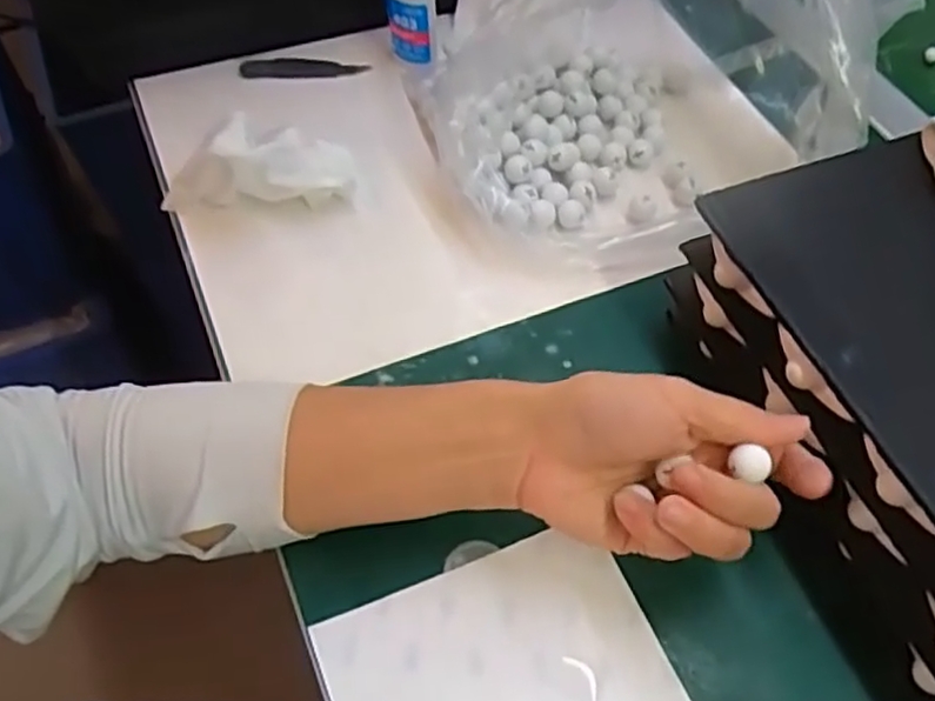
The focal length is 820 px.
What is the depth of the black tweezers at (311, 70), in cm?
54.1
